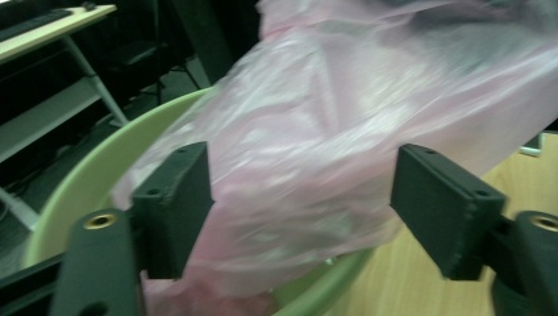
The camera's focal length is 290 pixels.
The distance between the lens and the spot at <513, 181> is 352mm.
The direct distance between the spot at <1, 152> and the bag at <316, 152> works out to 1936mm.
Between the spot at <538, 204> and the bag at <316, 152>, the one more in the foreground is the bag at <316, 152>.
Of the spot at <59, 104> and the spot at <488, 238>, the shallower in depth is the spot at <488, 238>.
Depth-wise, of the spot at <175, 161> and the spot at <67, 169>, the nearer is the spot at <175, 161>.
